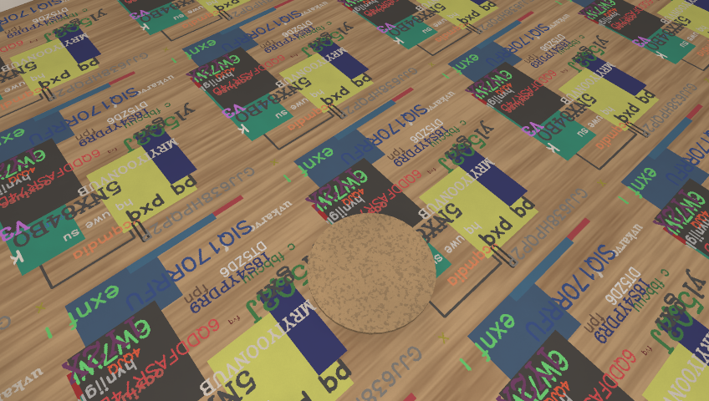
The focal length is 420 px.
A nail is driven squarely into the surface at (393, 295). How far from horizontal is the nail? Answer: roughly 90°
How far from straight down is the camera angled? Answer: roughly 33°
